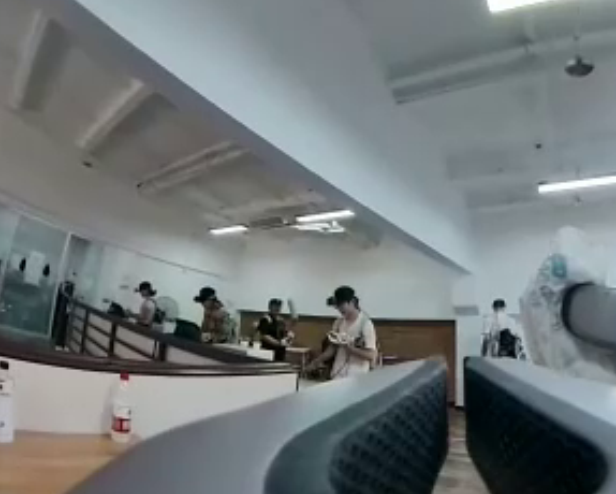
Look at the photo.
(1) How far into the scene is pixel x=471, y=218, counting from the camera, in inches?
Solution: About 180.2 inches.
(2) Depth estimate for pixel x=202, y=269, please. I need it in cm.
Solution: About 726.1 centimetres.
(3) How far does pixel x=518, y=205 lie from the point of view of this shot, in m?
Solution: About 4.165 metres.
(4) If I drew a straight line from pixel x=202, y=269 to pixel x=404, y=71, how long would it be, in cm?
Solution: About 584.3 centimetres.
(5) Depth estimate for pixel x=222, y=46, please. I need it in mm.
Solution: About 1591 millimetres.
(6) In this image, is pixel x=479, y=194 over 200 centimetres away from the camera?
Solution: Yes.
